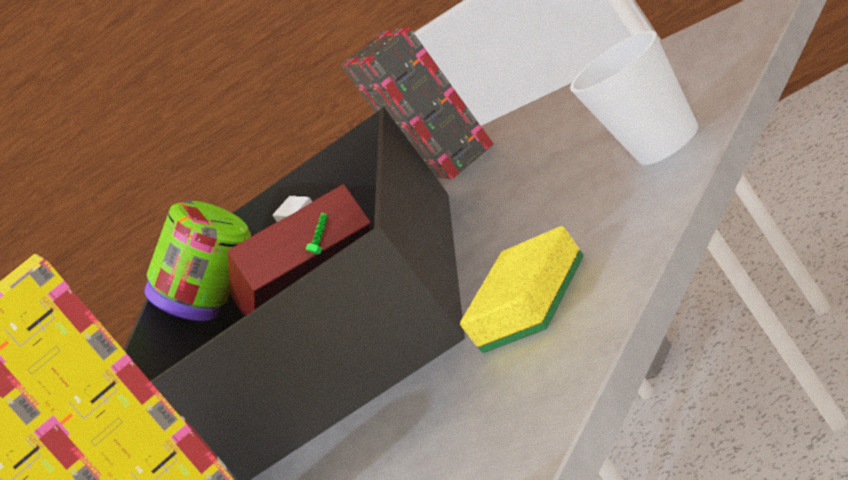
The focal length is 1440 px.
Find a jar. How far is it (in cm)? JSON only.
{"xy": [194, 260], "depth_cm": 142.9}
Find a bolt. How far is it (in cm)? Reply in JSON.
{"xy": [318, 235], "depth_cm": 138.5}
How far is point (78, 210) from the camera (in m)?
4.195
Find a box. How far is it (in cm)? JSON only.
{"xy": [287, 247], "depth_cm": 139.1}
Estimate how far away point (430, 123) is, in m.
1.586
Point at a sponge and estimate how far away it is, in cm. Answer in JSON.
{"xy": [522, 290], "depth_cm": 110.1}
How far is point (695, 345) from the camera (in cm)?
287.0
